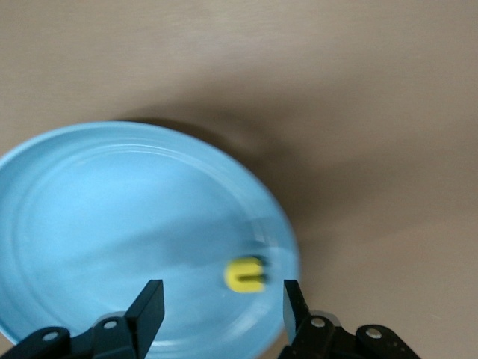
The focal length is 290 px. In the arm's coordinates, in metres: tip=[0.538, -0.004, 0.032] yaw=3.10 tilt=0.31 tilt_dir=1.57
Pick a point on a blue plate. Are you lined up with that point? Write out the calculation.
Blue plate: pixel (113, 206)
Spot straight below the gripper: (224, 258)
Gap right in the image ~ -0.068 m
Gap up in the image ~ 0.039 m
Image right, in the arm's axes = (cos(yaw), sin(yaw)) = (cos(3.10), sin(3.10)) = (-0.999, 0.042)
Image up, in the arm's axes = (-sin(yaw), cos(yaw)) = (-0.042, -0.999)
Move = gap right * image right + gap up * image up = -0.068 * (-0.999, 0.042) + 0.039 * (-0.042, -0.999) = (0.066, -0.042) m
Goal = tip + move = (0.538, -0.004) + (0.066, -0.042) = (0.604, -0.046) m
Distance to move = sqrt(0.066**2 + (-0.042)**2) = 0.078 m
Lined up (within 0.02 m)? 0.078 >= 0.02, so no
